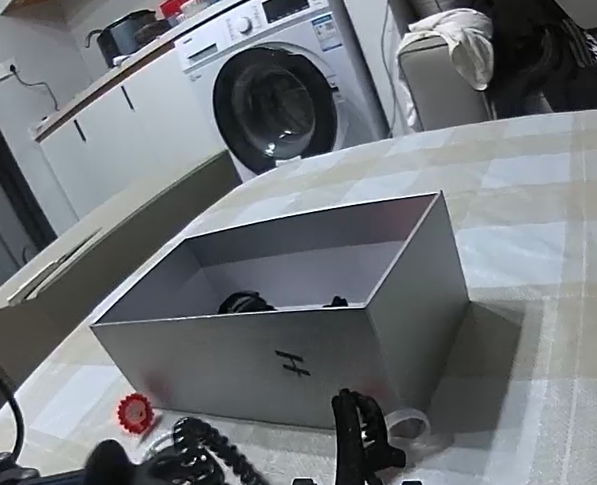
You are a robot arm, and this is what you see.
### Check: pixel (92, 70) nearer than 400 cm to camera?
yep

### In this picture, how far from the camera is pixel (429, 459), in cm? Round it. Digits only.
17

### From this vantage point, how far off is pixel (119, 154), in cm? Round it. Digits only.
212

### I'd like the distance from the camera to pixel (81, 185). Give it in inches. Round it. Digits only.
93

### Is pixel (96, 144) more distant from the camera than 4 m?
nope

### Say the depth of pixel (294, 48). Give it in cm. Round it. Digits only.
142

